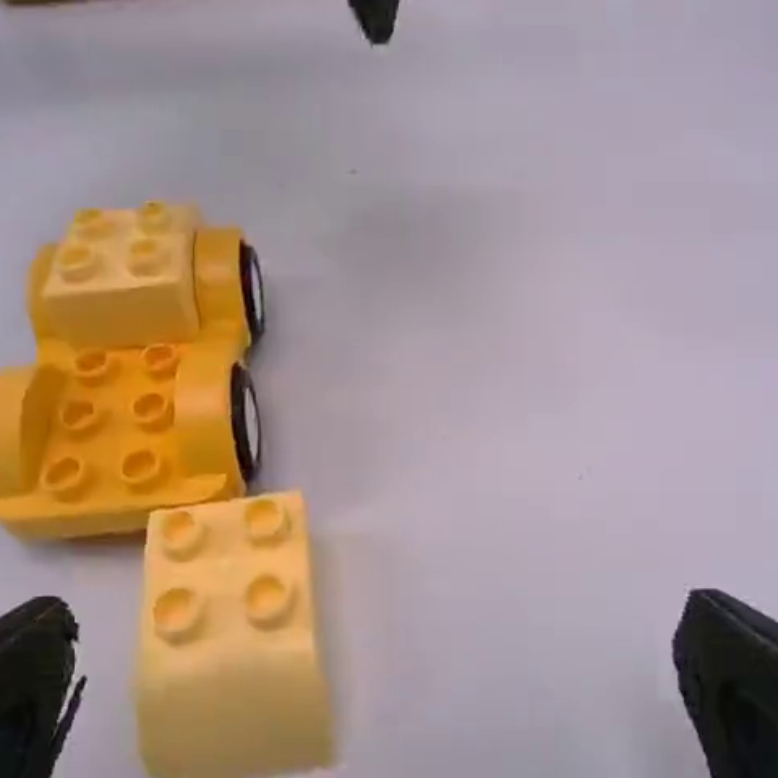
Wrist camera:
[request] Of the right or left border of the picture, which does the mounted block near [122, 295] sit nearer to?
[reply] Left.
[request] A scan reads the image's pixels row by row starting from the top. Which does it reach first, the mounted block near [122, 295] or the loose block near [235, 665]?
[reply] The mounted block.
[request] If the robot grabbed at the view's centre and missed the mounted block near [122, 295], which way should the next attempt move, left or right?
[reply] Left.
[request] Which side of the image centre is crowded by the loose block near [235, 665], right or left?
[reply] Left.
